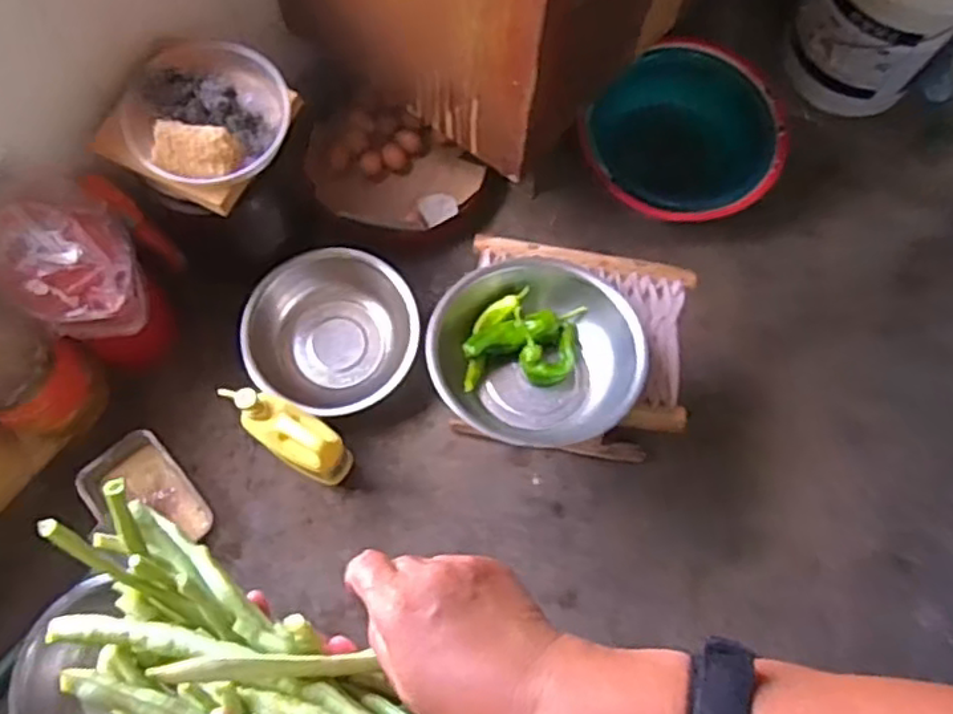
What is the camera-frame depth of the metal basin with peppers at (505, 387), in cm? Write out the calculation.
Edge pixels: (424, 352), (649, 352)
Actual size parallel to the image plane ≈ 30.7 cm
Size in pixels = 649 - 424 = 225 px
Focal length ≈ 770 px
Depth = focal length * actual size / size in pixels = 770 * 30.7 / 225 = 105.1 cm
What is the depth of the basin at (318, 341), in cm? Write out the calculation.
Edge pixels: (238, 333), (420, 333)
Actual size parallel to the image plane ≈ 29.6 cm
Size in pixels = 420 - 238 = 182 px
Depth = focal length * actual size / size in pixels = 770 * 29.6 / 182 = 125.2 cm
